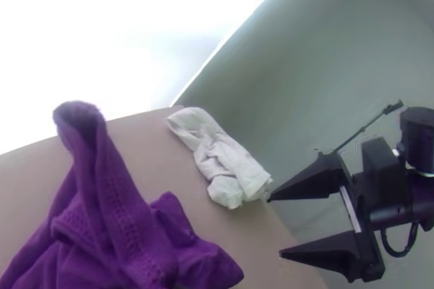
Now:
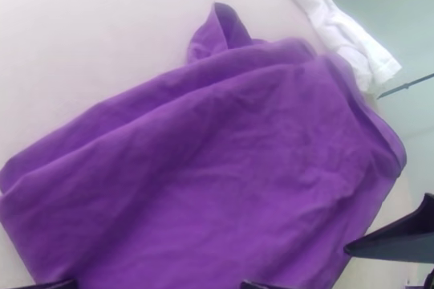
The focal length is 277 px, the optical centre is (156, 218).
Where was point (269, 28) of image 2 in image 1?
[151, 185]
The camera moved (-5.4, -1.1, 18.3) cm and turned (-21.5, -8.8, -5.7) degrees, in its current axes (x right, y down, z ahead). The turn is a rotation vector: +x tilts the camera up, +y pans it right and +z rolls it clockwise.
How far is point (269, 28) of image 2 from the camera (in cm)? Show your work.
In image 1: (151, 185)
Lens distortion: too large to triangulate
Estimated depth ≈ 24.3 cm
